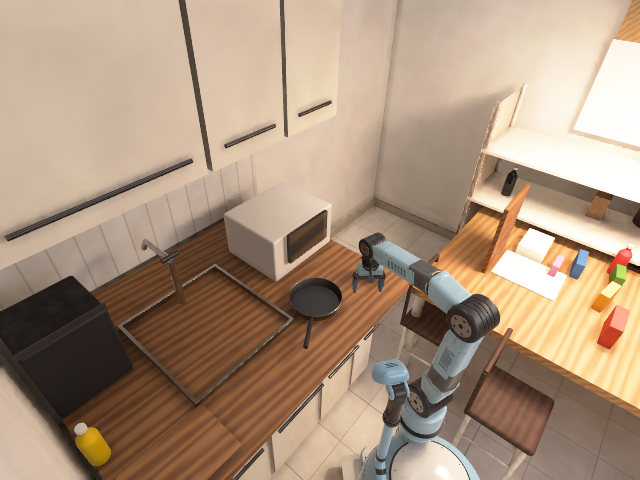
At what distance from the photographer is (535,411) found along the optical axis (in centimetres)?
199.7

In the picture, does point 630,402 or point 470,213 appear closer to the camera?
point 630,402

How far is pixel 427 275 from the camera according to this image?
1.246 metres

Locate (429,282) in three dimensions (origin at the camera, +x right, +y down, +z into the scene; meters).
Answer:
(0.335, 0.130, 1.227)

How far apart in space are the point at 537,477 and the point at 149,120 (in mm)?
2617

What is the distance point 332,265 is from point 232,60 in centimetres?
123.8

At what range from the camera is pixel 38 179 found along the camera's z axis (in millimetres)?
983

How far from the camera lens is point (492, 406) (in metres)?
2.012

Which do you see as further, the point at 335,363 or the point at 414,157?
the point at 414,157

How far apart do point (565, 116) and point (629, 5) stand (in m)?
0.686

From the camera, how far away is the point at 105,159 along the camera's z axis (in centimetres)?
109.0

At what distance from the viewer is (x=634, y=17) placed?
89.29 inches

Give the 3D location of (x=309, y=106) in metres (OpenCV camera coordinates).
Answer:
(-0.043, -0.551, 1.657)

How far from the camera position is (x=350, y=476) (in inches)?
82.31

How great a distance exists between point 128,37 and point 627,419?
327.2 cm

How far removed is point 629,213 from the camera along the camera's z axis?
2.807 meters

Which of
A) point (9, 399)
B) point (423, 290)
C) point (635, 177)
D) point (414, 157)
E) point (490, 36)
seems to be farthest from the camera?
point (414, 157)

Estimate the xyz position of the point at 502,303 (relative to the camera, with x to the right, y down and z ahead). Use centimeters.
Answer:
(100.4, 34.9, 221.1)

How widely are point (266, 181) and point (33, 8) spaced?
2.007 m

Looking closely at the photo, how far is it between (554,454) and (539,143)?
1.942 metres

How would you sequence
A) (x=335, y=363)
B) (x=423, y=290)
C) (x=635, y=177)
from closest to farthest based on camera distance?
1. (x=423, y=290)
2. (x=335, y=363)
3. (x=635, y=177)

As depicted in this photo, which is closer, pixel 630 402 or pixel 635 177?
pixel 630 402

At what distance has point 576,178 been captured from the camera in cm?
235.6
